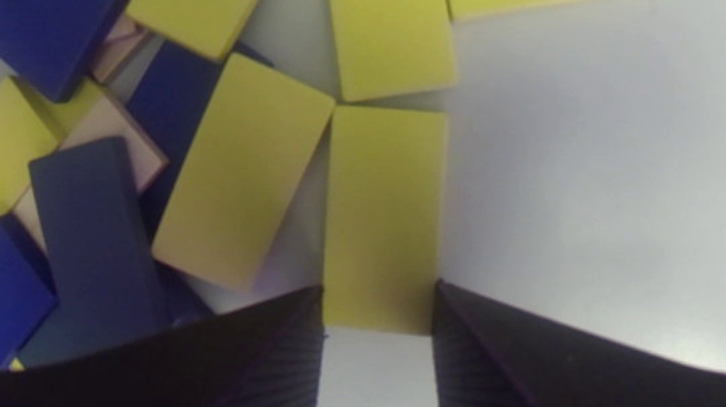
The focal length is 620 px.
[INFO] the yellow brick at <268, 113> - width (cm): 2
[INFO] viewer distance to the yellow brick at <268, 113> (cm): 11
